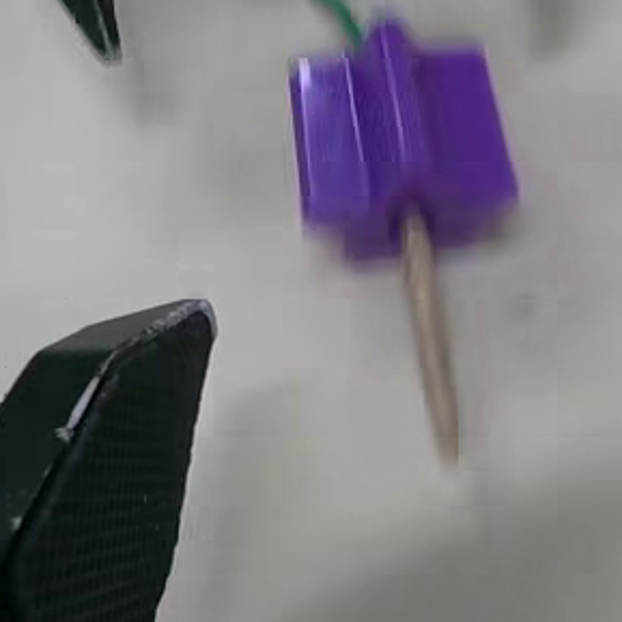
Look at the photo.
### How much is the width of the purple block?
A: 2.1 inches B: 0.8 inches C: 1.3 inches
C

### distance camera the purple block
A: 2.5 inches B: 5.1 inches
B

